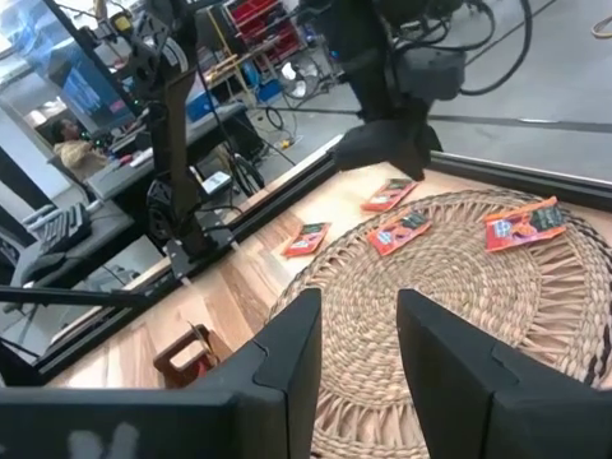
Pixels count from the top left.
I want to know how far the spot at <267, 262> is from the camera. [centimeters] 67.1 centimetres
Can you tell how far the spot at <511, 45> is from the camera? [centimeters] 362.7 centimetres
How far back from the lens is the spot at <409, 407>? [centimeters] 33.6 centimetres
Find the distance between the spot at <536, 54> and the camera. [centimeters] 329.1 centimetres
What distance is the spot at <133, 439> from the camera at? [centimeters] 3.8 centimetres
